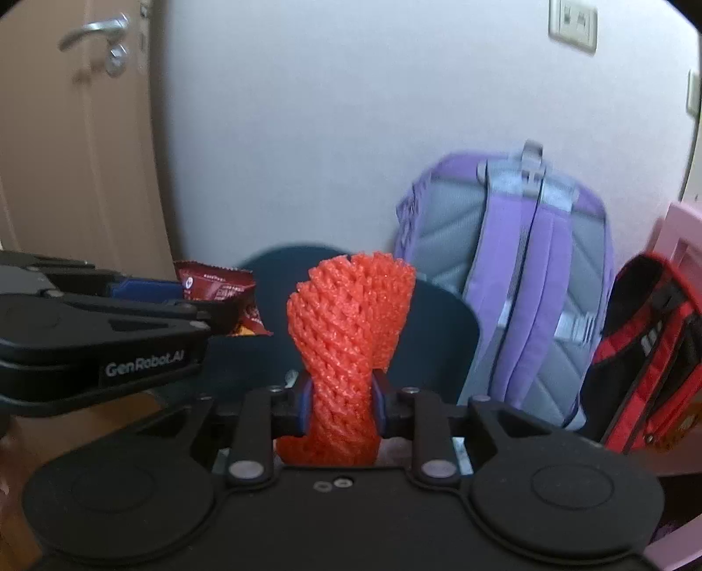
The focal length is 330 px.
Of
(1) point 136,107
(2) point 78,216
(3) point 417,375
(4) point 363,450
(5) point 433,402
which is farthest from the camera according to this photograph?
(2) point 78,216

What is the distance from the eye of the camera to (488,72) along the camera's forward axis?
0.362m

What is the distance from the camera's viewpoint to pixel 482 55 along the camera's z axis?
349 mm

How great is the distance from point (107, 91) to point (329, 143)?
42.8 centimetres

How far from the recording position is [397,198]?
527 millimetres

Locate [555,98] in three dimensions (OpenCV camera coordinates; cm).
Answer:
(31.7, -30.5, 34.6)

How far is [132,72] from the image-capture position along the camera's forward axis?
0.354 m

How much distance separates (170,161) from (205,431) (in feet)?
2.349

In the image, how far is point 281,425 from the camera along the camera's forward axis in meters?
0.092

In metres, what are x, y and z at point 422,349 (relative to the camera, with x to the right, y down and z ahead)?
(0.079, 0.050, 0.324)

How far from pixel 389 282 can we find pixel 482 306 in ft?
0.882

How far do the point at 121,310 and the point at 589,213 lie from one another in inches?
19.61

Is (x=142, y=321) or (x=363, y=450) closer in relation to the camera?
(x=142, y=321)

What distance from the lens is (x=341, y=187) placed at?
1.787ft

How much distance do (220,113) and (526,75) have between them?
533 mm

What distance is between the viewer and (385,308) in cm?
14.1

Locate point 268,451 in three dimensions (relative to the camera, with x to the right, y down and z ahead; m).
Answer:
(-0.017, 0.033, 0.064)

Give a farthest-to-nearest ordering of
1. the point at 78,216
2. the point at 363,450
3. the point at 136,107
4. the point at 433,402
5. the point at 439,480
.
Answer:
the point at 78,216
the point at 136,107
the point at 363,450
the point at 433,402
the point at 439,480

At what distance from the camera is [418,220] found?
1.391ft

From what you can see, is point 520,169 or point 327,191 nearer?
point 520,169

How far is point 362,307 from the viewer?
0.131 meters

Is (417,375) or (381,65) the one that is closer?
(417,375)

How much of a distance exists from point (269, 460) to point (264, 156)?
586 mm
